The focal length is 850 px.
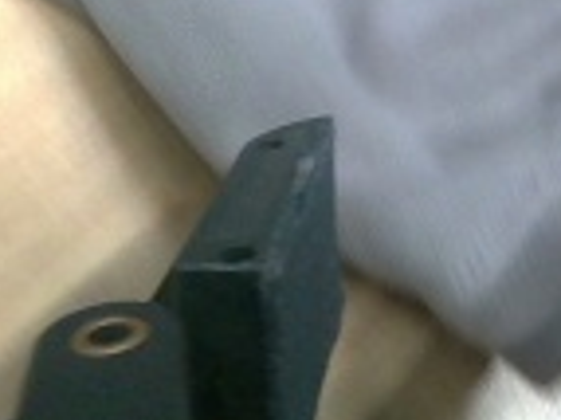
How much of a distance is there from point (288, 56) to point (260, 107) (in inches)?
0.44

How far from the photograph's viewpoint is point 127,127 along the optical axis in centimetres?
13.6

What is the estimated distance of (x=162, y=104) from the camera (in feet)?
0.45

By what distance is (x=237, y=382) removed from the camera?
7.5 cm

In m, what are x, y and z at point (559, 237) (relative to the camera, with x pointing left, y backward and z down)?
(-0.044, -0.130, 0.004)

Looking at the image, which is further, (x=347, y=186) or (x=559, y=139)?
(x=559, y=139)

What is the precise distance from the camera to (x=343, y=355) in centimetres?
12.7

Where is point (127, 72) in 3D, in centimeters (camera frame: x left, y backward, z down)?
(2.4, -14.1, -2.2)

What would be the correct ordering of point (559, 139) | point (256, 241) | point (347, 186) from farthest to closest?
point (559, 139)
point (347, 186)
point (256, 241)

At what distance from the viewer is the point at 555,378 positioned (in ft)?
0.42

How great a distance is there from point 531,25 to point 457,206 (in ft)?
0.17

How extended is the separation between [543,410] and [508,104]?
0.05 m

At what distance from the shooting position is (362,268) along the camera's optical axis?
0.13 metres

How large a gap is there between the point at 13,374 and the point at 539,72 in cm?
10.0

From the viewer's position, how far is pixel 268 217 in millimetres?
81

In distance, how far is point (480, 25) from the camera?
0.15 meters

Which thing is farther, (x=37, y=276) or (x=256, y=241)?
(x=37, y=276)

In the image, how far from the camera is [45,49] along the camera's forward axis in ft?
0.46

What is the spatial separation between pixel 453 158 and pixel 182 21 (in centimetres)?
4.8

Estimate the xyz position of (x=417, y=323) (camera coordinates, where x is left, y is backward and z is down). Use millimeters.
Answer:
(-21, -130, 17)

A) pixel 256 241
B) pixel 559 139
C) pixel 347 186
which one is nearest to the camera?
pixel 256 241

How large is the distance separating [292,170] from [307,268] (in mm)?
12
